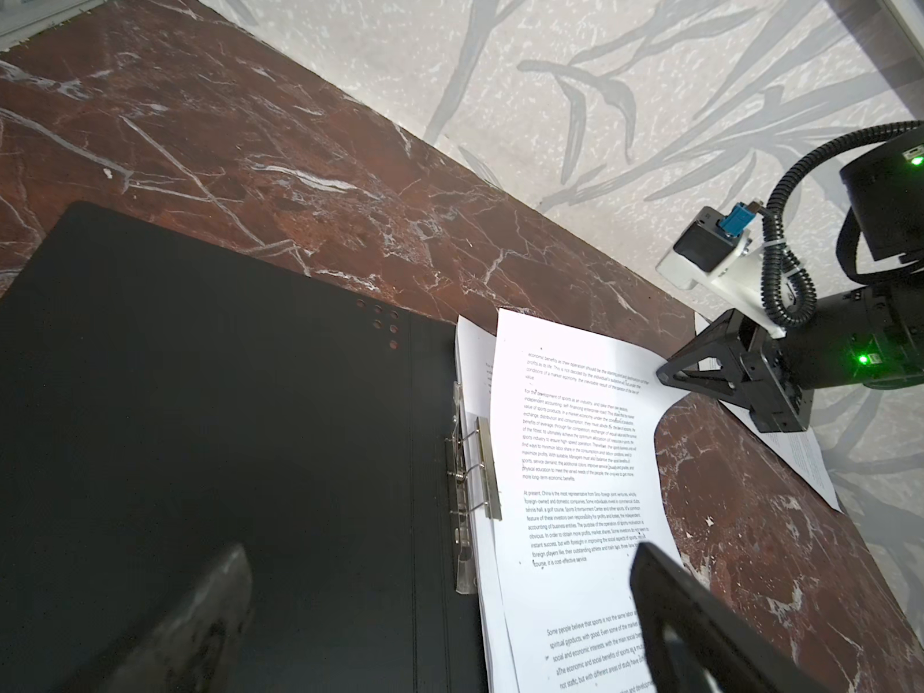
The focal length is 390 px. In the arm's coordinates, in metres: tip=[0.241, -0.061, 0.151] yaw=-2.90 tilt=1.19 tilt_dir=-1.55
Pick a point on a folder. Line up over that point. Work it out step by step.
Folder: at (186, 420)
Spot straight below the gripper: (289, 624)
Error right in the picture ≈ -0.076 m
Error up in the picture ≈ 0.086 m
Picture right, in the arm's axes = (cos(yaw), sin(yaw)) = (cos(-2.90), sin(-2.90)) = (-0.971, -0.239)
Picture up, in the arm's axes = (-sin(yaw), cos(yaw)) = (0.239, -0.971)
Move = error right · picture right + error up · picture up = -0.076 · (-0.971, -0.239) + 0.086 · (0.239, -0.971) = (0.094, -0.065) m
Goal = tip + move = (0.241, -0.061) + (0.094, -0.065) = (0.335, -0.126) m
Distance to move = √(0.094² + (-0.065)²) = 0.114 m
Lined up to begin with (within 0.02 m)? 0.114 ≥ 0.02, so no
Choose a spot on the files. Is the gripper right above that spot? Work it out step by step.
Files: at (564, 457)
Spot straight below the gripper: (289, 624)
Error right in the picture ≈ 0.207 m
Error up in the picture ≈ 0.122 m
Picture right, in the arm's axes = (cos(yaw), sin(yaw)) = (cos(-2.90), sin(-2.90)) = (-0.971, -0.239)
Picture up, in the arm's axes = (-sin(yaw), cos(yaw)) = (0.239, -0.971)
Move = error right · picture right + error up · picture up = 0.207 · (-0.971, -0.239) + 0.122 · (0.239, -0.971) = (-0.172, -0.168) m
Goal = tip + move = (0.241, -0.061) + (-0.172, -0.168) = (0.069, -0.229) m
Distance to move = √((-0.172)² + (-0.168)²) = 0.240 m
Lined up (within 0.02 m)? 0.240 ≥ 0.02, so no
